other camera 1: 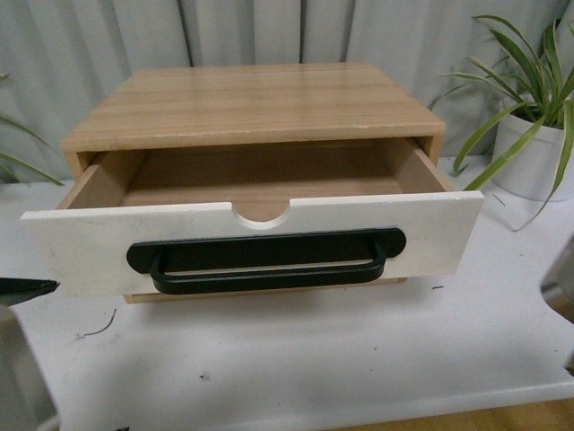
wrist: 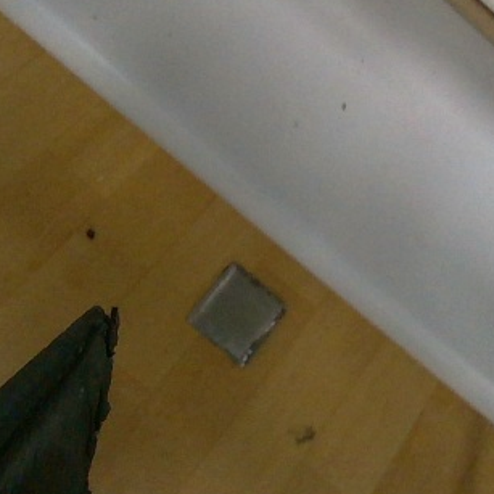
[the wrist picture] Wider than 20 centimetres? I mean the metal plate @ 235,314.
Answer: no
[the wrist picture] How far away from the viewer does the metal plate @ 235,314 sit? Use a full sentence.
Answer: From where the picture was taken, the metal plate @ 235,314 is about 105.4 centimetres away.
